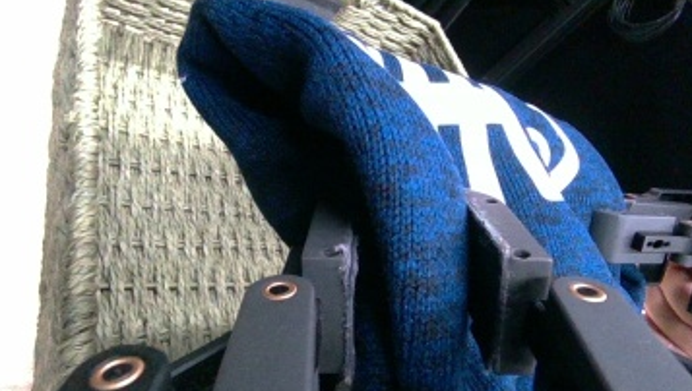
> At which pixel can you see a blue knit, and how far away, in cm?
[415, 208], 8.2 cm
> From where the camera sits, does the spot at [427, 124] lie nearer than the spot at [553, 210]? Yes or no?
yes
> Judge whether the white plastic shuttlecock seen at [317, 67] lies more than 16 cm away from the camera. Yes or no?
not in frame
